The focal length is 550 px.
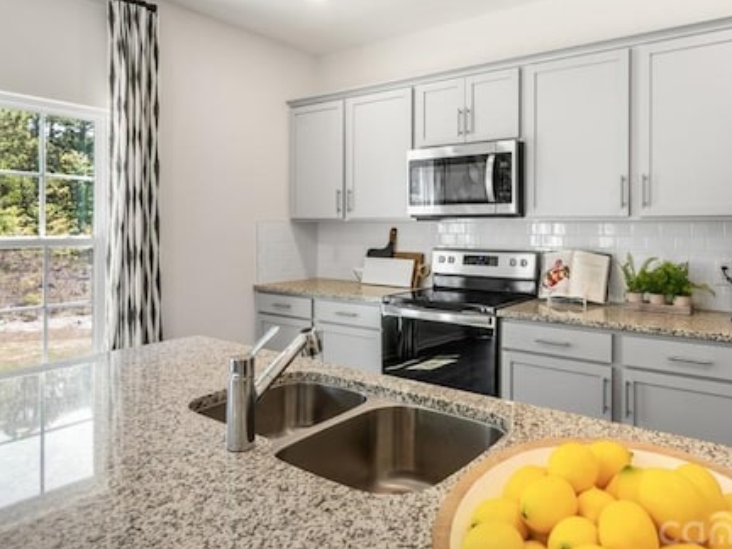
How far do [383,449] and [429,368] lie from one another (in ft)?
5.08

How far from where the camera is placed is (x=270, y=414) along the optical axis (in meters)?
1.58

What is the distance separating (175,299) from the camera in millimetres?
3465

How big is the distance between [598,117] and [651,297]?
928mm

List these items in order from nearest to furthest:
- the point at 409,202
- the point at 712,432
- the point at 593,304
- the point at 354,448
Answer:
the point at 354,448
the point at 712,432
the point at 593,304
the point at 409,202

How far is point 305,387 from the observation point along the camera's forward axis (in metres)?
1.64

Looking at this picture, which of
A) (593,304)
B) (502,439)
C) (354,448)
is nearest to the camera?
(502,439)

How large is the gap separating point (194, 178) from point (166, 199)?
234 millimetres

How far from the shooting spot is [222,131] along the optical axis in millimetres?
3677

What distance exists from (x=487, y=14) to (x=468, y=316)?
197cm

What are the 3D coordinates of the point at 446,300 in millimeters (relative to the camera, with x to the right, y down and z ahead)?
(443, 143, 2940)

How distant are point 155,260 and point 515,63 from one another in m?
2.26

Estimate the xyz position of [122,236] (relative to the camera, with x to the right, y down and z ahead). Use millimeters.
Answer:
(-1285, -203, 3048)

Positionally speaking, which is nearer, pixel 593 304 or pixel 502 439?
pixel 502 439

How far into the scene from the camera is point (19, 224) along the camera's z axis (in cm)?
286

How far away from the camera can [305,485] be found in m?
0.91

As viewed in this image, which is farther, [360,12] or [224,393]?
[360,12]

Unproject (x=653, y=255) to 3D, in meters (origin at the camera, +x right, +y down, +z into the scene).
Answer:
(1.52, -0.10, 2.75)

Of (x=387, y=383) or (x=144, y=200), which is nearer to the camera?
(x=387, y=383)

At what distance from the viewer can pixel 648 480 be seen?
569 mm

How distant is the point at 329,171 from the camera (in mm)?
3857

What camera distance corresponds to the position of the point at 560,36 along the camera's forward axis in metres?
3.08

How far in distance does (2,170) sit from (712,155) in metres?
3.30
